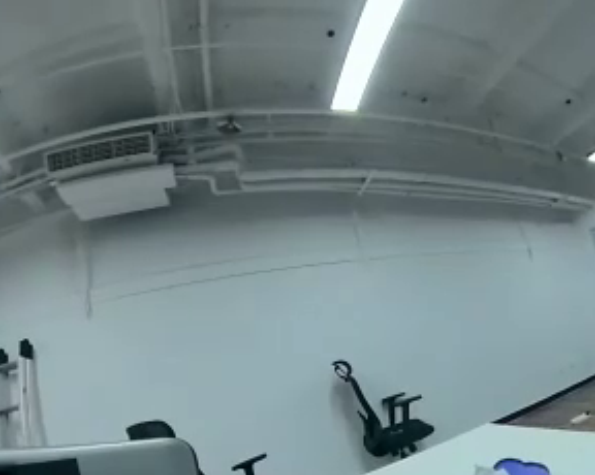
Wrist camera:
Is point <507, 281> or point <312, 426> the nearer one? point <312, 426>
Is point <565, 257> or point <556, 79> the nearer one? point <556, 79>
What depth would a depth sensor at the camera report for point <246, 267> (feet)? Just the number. 9.7
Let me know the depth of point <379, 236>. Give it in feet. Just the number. 10.5
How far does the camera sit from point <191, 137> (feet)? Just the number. 9.2
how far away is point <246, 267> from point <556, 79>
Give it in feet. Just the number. 12.4
